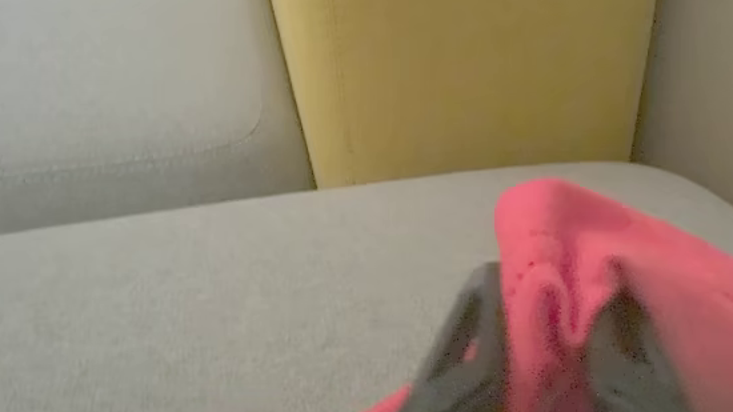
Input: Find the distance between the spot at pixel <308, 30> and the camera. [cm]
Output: 56.0 centimetres
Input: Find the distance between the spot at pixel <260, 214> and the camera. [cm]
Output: 44.7 centimetres
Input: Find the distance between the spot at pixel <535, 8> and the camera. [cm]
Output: 52.4 centimetres
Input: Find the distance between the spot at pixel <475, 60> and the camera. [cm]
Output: 54.0 centimetres
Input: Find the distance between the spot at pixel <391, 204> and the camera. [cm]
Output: 44.6 centimetres
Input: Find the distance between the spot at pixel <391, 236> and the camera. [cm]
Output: 40.9 centimetres
